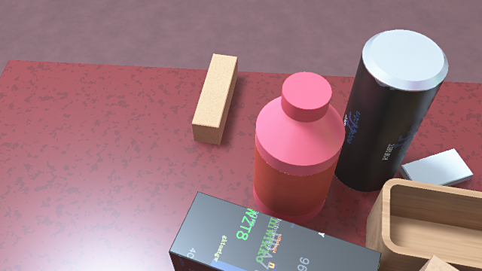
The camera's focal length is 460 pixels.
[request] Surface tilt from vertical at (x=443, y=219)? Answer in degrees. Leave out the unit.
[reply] 0
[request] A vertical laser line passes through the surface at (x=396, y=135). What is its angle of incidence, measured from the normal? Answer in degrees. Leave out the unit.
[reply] 90
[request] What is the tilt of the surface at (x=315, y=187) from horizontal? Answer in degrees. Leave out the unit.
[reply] 90
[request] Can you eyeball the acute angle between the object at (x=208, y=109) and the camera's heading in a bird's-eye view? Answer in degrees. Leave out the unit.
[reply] 10
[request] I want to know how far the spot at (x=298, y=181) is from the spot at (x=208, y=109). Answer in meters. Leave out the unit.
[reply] 0.123
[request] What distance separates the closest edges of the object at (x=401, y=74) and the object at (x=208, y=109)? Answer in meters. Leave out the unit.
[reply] 0.098
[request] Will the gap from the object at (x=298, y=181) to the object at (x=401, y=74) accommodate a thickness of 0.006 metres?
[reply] yep
